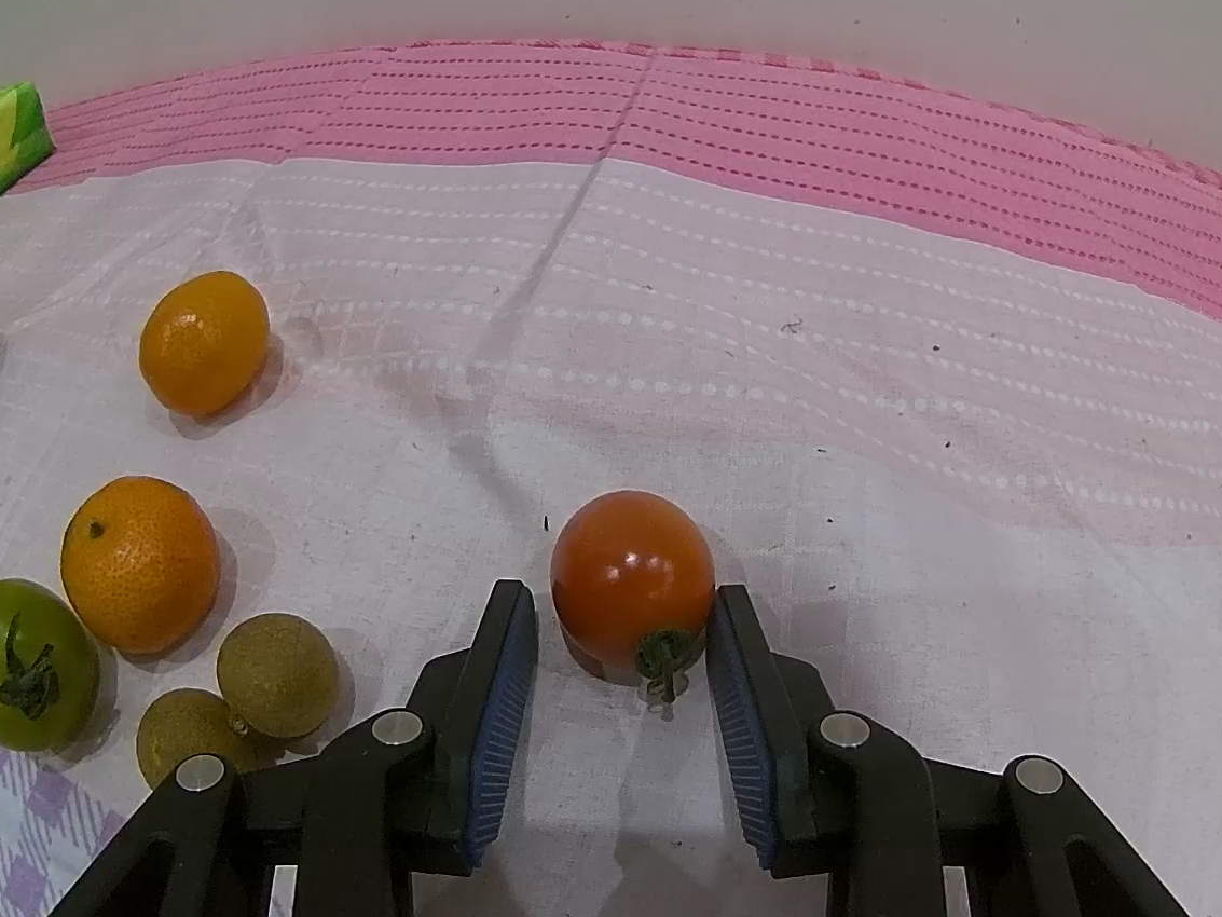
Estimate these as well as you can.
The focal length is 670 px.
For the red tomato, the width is 1.1 inches.
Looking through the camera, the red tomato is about 4.1 inches away.
